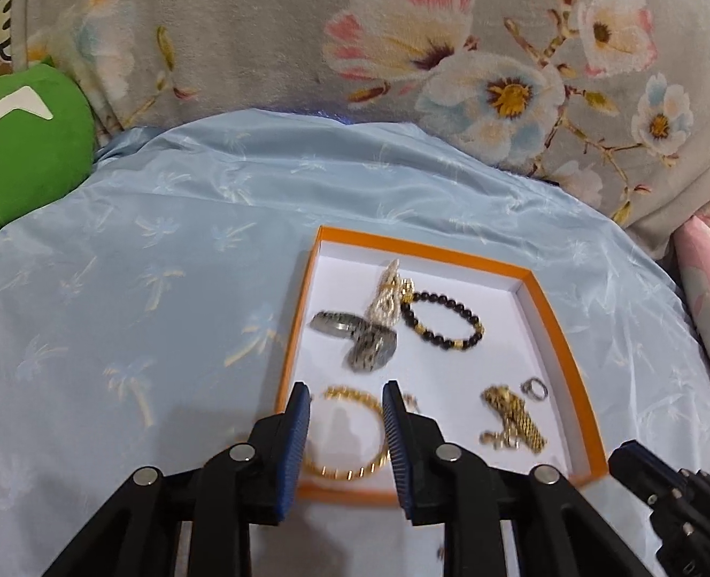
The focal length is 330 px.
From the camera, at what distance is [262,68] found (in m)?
0.353

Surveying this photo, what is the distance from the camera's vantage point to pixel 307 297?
9.49 inches

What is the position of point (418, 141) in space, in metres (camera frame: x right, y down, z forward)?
(0.080, -0.183, 0.375)

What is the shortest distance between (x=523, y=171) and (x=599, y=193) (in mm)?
170

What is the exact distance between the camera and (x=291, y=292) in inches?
9.89

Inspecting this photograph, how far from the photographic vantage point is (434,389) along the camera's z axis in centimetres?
20.8

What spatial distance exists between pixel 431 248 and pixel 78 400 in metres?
0.296

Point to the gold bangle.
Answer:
(346, 433)

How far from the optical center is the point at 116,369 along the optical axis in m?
0.166

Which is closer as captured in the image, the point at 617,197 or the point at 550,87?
the point at 550,87

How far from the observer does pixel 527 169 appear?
1.564ft

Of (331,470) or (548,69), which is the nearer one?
(331,470)

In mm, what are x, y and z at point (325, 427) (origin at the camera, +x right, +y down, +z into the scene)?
(-16, 78, 173)

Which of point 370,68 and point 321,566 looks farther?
point 370,68

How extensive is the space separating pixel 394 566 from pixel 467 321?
0.644 ft

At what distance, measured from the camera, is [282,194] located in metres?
0.351

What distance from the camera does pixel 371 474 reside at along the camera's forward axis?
15.6 centimetres

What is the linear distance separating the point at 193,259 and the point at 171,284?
0.035 meters
